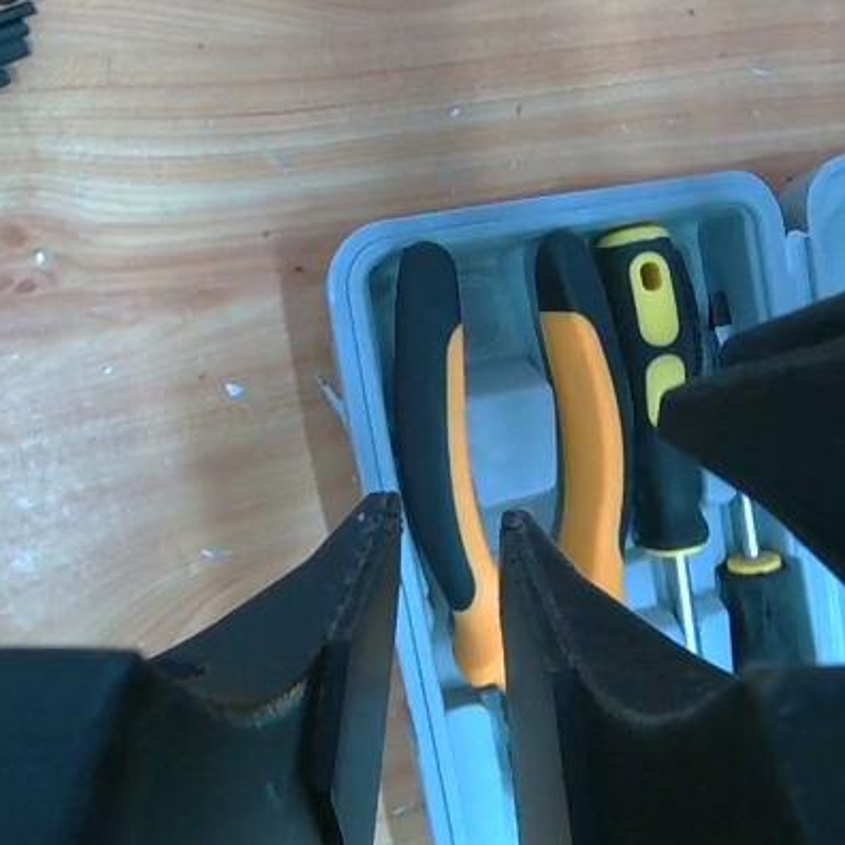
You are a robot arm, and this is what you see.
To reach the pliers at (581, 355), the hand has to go right.
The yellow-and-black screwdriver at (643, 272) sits 9 centimetres from the gripper's fingertips.
